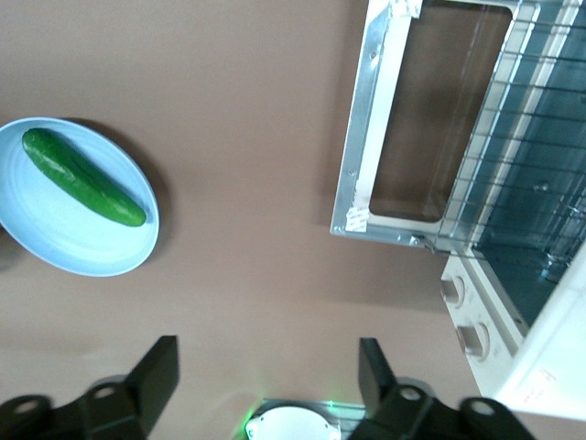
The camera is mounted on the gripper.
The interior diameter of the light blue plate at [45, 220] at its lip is 21 cm.
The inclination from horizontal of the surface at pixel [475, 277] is 86 deg.
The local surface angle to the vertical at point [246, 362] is 90 deg.
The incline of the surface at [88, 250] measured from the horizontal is 14 deg.
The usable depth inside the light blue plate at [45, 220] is 2 cm.
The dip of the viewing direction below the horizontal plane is 60 deg.
